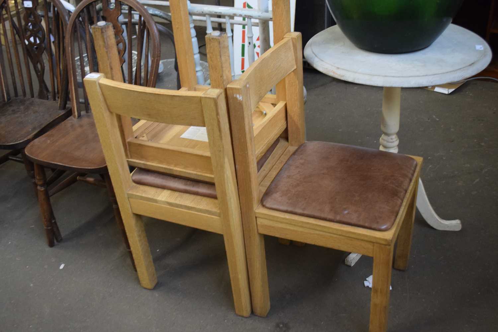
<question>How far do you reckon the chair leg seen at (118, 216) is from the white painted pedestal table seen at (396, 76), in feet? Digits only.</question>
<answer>3.7</answer>
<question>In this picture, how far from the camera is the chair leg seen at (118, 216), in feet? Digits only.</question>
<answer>9.1</answer>
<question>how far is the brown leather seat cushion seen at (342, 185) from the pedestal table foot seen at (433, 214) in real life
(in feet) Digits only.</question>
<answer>2.2</answer>
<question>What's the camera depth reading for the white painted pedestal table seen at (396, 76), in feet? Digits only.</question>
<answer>7.2</answer>
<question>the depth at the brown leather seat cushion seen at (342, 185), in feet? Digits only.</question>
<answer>7.7</answer>
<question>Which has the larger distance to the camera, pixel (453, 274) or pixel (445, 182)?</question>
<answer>pixel (445, 182)</answer>
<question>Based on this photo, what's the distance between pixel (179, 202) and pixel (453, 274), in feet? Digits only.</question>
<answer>3.3</answer>
